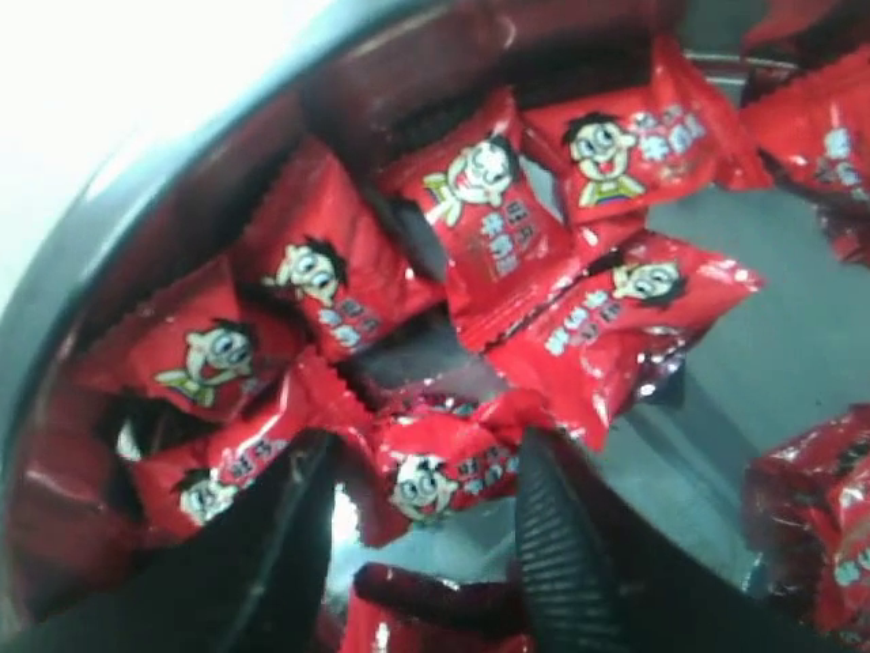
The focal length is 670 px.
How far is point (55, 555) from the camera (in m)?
0.12
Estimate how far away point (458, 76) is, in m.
0.11
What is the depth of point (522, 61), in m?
0.12
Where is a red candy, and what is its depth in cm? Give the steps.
Pixel: (316, 248)
Endpoints: (267, 194), (381, 337)
Span in pixels = √((381 - 267)² + (337 - 194)²) = 183 px
Real span ≈ 3.2 cm
Distance = focal length × real span / span in pixels = 670 × 3.2 / 183 = 11.7 cm
